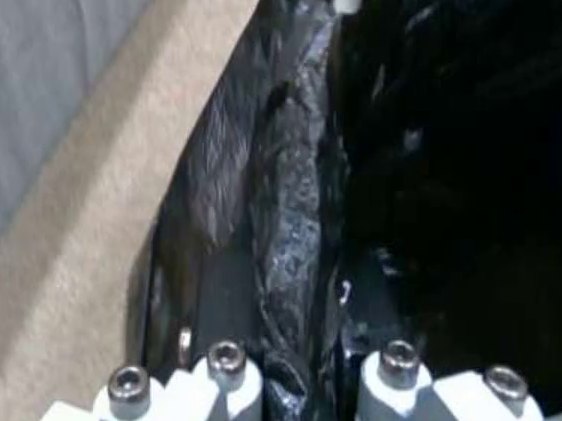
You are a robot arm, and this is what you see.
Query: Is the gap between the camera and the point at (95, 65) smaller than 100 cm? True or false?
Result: true
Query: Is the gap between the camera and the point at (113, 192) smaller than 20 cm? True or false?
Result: false
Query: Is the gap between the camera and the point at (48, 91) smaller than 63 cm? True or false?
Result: true
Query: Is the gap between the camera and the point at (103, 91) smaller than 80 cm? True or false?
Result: true
